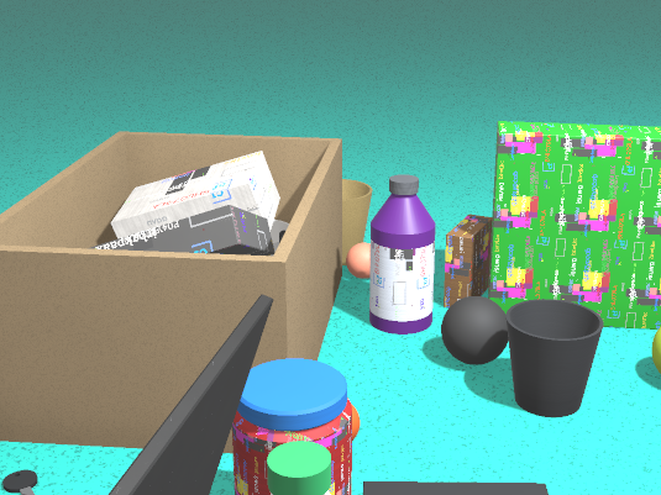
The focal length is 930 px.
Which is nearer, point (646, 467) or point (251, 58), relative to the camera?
point (646, 467)

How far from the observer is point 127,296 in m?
0.731

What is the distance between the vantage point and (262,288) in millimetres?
715

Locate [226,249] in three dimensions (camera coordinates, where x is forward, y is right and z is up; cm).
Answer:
(83.1, -9.2, -0.2)

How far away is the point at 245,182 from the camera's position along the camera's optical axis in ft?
3.132

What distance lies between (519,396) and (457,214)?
0.535 metres

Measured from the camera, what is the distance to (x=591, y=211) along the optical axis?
93.8 centimetres

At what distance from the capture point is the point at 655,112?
6.409ft

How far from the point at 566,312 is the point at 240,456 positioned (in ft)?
1.178

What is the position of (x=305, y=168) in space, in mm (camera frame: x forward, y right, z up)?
(1063, -28, 91)

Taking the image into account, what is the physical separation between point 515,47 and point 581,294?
1.971 meters

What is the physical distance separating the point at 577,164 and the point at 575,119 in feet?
3.362

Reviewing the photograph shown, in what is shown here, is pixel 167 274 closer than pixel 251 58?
Yes

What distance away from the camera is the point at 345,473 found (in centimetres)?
64.2

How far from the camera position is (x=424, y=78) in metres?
2.316

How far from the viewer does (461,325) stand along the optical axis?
874 mm
